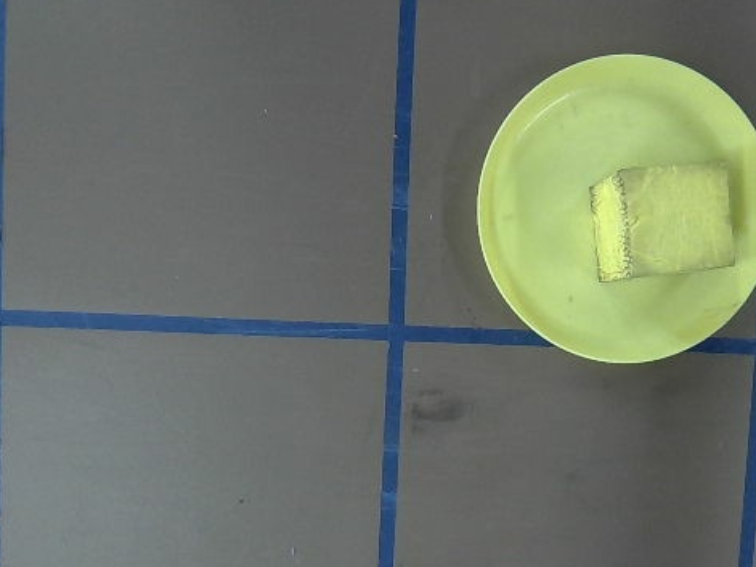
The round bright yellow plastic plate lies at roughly 46.0 cm from the camera.
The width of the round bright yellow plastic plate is 18.3 cm.
